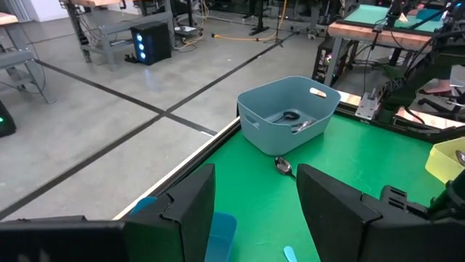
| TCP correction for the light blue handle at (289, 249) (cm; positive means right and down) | (8.7, 28.4) |
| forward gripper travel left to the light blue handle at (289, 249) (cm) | 22.7 |
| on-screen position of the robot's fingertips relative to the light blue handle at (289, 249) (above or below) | above |
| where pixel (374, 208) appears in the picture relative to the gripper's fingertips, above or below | below |
